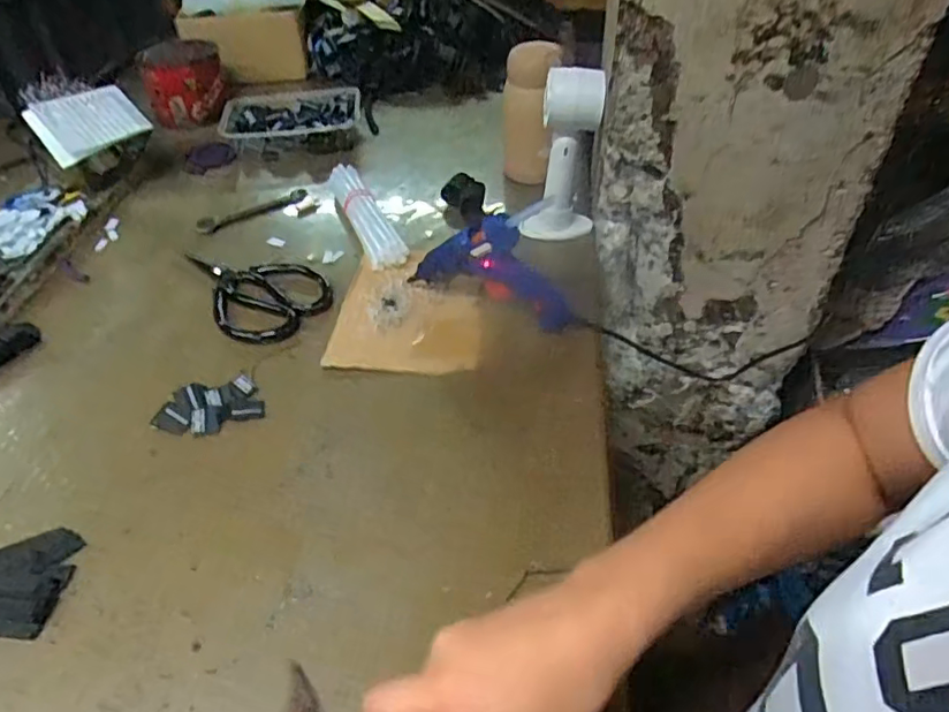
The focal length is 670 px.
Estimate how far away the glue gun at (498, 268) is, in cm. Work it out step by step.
Edges: (420, 261), (575, 322)
Physical span ≈ 13.6 cm
Apparent span = √((575 − 420)² + (322 − 261)²) = 167 px
Depth = focal length × physical span ÷ apparent span = 670 × 13.6 ÷ 167 = 54.6 cm
